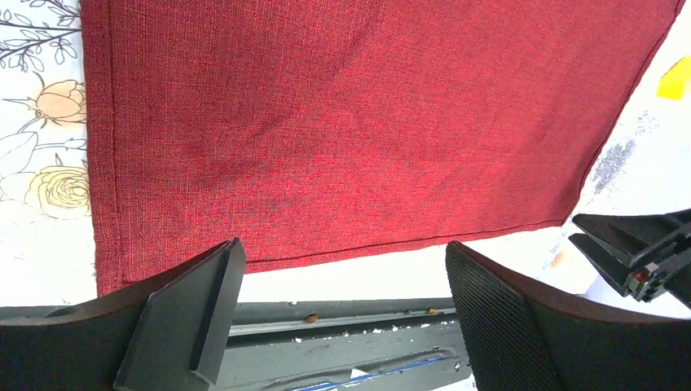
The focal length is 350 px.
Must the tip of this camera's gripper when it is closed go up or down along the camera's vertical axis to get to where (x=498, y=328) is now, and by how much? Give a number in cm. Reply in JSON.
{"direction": "down", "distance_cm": 1.7}

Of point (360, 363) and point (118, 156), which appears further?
point (360, 363)

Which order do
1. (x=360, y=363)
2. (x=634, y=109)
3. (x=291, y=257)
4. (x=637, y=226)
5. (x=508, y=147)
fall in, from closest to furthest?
(x=291, y=257) < (x=508, y=147) < (x=360, y=363) < (x=637, y=226) < (x=634, y=109)

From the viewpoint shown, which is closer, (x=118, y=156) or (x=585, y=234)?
(x=118, y=156)

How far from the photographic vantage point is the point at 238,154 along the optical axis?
18.3cm

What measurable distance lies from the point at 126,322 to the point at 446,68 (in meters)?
0.225

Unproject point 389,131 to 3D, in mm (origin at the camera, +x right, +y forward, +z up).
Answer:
(27, 230, 44)

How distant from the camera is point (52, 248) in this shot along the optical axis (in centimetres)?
15.7

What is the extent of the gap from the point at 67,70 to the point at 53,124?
0.074 ft

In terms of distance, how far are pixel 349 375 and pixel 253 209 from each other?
0.224 m

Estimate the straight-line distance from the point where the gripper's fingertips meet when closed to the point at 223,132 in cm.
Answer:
8.3

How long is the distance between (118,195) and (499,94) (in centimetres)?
26.3

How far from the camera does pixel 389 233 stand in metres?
0.276

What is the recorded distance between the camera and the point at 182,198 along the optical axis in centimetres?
17.7

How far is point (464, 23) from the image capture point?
0.222 meters

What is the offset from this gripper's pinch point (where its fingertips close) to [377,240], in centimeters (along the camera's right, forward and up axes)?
(2.6, 12.3, -1.3)

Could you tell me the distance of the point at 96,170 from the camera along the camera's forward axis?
0.151 metres

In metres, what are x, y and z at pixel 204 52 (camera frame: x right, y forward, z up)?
(-0.063, 0.154, 0.065)

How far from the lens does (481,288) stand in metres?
0.108

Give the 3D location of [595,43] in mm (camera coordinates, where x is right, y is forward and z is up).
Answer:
(222, 310, 140)

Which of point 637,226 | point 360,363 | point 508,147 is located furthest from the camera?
point 637,226

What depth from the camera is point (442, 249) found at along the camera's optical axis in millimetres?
331

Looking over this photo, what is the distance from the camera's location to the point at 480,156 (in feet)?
0.963

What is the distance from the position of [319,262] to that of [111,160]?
0.142 meters

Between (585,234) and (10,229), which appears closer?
(10,229)

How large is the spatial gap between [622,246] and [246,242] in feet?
1.251

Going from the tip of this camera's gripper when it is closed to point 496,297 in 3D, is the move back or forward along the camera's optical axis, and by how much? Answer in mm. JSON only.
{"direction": "back", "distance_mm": 52}
